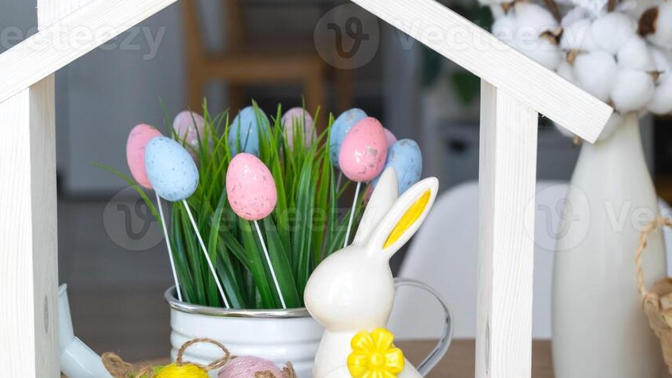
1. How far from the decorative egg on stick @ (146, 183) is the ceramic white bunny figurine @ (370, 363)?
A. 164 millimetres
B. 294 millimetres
A
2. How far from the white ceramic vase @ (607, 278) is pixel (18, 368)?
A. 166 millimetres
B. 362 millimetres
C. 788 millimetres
B
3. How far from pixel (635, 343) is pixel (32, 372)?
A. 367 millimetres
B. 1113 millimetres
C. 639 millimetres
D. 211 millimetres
A
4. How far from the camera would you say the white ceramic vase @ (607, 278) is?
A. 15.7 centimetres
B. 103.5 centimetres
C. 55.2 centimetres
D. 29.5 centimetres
B
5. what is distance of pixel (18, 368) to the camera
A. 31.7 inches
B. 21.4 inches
A
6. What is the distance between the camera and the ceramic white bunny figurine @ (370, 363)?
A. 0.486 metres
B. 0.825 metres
B
